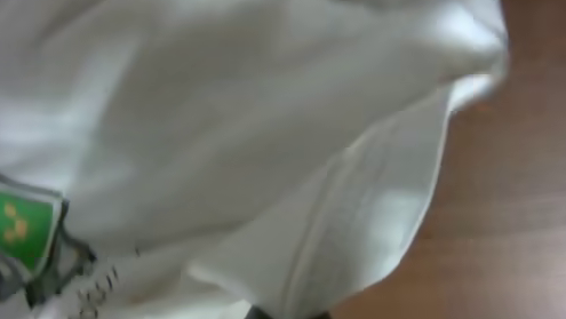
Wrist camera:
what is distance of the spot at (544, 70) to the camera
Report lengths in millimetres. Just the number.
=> 170
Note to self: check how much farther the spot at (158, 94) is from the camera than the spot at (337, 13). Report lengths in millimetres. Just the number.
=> 40
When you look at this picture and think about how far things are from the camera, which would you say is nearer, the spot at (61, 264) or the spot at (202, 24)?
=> spot at (202, 24)
